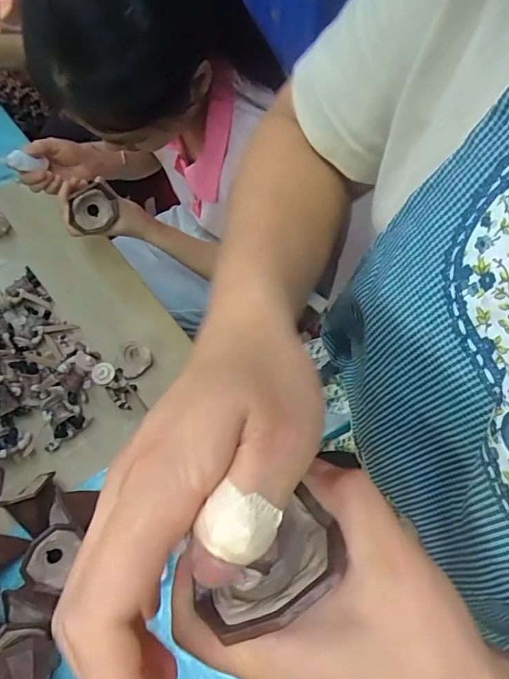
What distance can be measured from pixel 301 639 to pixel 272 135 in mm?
283

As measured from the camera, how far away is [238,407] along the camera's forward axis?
0.138 meters

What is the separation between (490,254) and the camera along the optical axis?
0.597 feet

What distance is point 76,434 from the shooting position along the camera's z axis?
1.875ft

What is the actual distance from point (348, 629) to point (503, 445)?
8.5 cm

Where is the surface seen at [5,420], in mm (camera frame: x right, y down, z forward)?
(-304, 100, 566)

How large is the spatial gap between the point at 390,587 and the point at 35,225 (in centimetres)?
77.6

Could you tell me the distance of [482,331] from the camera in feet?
0.620

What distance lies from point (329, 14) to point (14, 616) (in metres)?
2.609

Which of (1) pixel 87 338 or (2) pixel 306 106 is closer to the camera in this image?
(2) pixel 306 106

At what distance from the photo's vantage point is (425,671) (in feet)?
0.504

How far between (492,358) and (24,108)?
155.6cm

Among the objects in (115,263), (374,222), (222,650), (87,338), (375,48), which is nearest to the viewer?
(222,650)

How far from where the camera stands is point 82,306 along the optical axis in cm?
69.2

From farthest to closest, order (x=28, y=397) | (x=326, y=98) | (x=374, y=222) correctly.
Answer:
(x=28, y=397) > (x=374, y=222) > (x=326, y=98)

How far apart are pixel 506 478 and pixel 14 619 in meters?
0.502

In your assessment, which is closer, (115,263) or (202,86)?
(202,86)

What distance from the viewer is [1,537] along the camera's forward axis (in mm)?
493

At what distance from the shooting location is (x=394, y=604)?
0.517 feet

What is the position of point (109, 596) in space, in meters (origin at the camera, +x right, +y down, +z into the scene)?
(-0.039, 0.069, 0.121)

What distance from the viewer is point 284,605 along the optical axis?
15.8 centimetres

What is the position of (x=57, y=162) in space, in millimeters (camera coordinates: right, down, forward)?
(-287, -255, 693)

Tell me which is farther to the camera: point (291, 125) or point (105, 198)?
point (105, 198)
